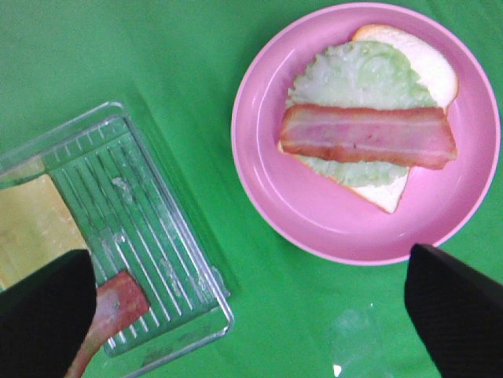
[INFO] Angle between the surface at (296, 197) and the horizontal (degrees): 10
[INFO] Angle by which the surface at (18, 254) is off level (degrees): 76
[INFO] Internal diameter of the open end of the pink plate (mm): 199
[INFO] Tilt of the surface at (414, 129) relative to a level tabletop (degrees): 2
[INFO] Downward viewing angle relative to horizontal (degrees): 86
